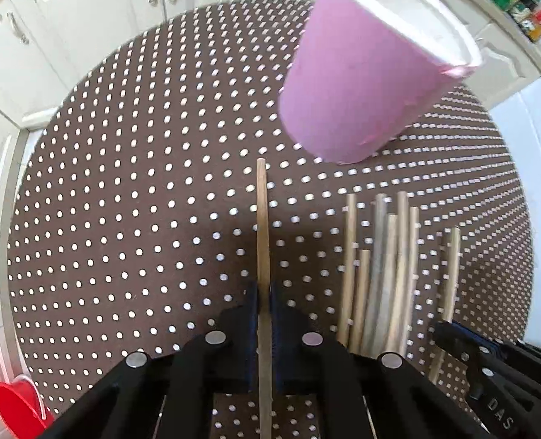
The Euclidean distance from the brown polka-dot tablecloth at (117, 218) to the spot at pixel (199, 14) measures 7.6 inches.
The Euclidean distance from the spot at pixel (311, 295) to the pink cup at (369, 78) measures 4.5 inches.
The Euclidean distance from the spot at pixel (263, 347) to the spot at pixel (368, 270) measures 3.0 inches.
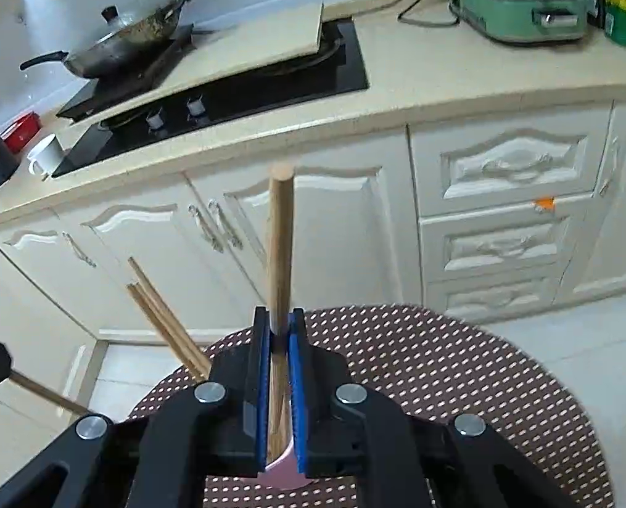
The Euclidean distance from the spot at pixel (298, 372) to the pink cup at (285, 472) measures 8.9 inches.
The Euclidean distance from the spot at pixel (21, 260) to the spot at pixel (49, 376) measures 16.8 inches.
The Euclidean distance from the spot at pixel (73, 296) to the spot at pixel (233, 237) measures 27.6 inches.
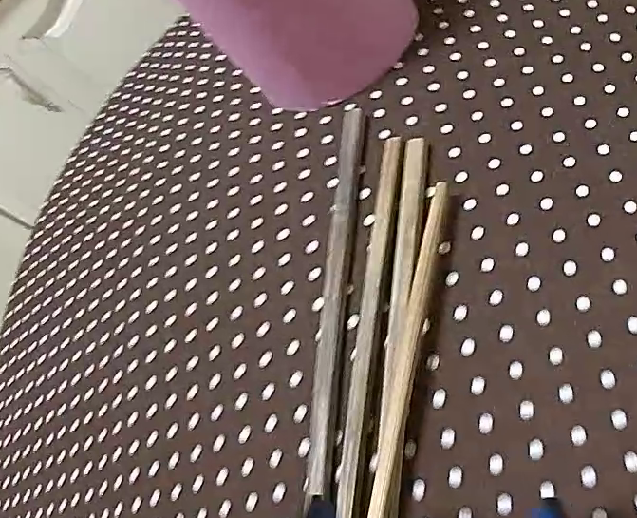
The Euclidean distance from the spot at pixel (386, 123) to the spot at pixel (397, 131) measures 0.3 inches.
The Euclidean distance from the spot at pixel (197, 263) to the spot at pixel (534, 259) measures 5.5 inches.
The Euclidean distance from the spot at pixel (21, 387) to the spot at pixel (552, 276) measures 10.9 inches.
